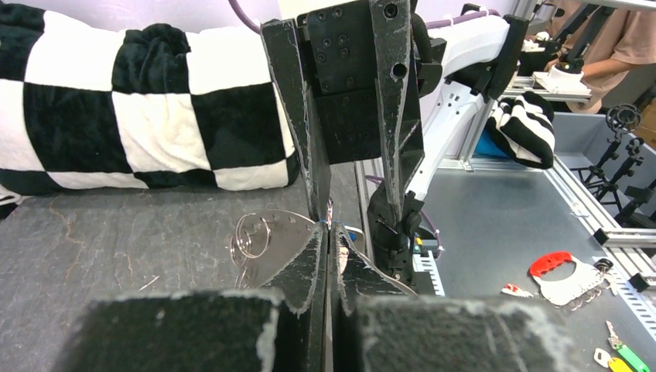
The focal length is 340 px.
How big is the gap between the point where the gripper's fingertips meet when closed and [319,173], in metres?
0.046

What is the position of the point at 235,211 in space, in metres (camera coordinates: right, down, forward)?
(-0.205, 0.051, 0.703)

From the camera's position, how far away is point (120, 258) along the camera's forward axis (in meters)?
0.597

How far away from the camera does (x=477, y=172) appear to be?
86.9 centimetres

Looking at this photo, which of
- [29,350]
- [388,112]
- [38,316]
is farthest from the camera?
[38,316]

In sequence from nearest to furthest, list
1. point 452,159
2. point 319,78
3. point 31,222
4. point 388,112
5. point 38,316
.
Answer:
point 388,112 → point 319,78 → point 38,316 → point 31,222 → point 452,159

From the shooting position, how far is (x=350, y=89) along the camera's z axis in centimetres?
21.3

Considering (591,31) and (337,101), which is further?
(591,31)

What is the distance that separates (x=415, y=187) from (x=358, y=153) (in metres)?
0.332

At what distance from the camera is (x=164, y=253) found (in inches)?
24.10

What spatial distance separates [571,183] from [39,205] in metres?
1.226

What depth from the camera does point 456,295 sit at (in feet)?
1.934

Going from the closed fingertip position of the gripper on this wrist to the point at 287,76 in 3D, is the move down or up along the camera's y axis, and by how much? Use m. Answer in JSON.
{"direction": "up", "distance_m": 0.083}

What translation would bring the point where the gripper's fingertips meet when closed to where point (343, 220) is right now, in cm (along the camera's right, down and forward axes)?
(2.3, 5.2, 56.0)

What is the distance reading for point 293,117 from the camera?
192 millimetres

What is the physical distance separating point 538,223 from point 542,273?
14.6 cm

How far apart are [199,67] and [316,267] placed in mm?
597

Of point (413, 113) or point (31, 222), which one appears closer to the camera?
point (413, 113)

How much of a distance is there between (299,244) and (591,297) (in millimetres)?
541

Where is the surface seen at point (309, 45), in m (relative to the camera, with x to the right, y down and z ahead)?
(-0.014, -0.086, 0.203)

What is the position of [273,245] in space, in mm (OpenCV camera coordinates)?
(-114, 111, 638)

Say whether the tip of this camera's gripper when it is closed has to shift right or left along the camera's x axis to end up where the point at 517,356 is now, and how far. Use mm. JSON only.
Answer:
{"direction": "right", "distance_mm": 19}

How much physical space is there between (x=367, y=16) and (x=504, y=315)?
0.193 metres

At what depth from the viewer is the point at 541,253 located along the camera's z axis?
67.6 centimetres

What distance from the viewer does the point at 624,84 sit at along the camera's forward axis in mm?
1626

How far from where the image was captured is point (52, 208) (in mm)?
671

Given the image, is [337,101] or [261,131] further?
[261,131]
